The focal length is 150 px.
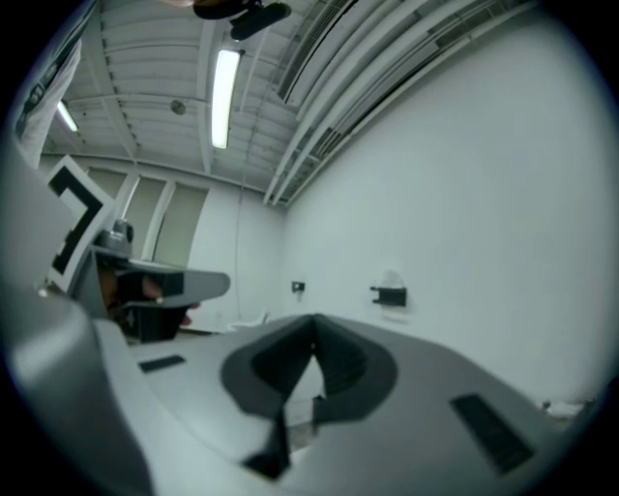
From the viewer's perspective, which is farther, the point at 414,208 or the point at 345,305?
the point at 345,305

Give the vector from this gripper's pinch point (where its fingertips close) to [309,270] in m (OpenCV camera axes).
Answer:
(-0.034, 0.257, 1.488)

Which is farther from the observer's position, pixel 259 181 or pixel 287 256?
pixel 259 181

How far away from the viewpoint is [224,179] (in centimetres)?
226.8

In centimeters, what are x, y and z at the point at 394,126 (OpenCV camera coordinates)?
(62.0, -88.7, 84.3)

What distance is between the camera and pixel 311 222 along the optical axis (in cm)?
177.1

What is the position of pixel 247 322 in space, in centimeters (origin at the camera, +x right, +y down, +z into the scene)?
(-111.2, 134.2, 216.4)

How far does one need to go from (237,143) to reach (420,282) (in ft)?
8.567

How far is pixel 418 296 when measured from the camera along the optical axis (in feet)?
1.891

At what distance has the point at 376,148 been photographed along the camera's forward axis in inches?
38.90

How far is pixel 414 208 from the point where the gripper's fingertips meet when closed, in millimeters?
827

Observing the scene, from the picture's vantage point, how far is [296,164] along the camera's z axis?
1.727 meters

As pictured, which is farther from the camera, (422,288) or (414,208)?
(414,208)

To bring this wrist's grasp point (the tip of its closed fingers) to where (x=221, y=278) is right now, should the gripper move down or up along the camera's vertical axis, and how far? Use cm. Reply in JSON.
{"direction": "up", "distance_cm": 2.0}

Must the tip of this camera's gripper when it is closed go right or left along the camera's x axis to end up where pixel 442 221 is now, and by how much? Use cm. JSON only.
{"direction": "right", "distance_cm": 60.6}

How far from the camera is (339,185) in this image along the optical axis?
4.491 feet

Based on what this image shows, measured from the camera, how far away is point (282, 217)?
2.902 m

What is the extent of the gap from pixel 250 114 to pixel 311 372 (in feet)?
8.415

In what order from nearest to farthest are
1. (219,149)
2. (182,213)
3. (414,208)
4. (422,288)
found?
(422,288) → (414,208) → (219,149) → (182,213)

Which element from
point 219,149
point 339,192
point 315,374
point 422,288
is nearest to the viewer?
point 422,288

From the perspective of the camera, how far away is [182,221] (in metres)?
2.074

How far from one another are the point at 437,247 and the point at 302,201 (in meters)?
1.977

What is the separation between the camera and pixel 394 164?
0.827m

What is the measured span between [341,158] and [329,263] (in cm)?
112.9

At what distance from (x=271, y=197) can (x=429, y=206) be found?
8.926ft

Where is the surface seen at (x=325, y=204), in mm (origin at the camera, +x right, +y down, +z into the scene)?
(139, -414, 1548)

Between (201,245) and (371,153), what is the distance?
8.719 ft
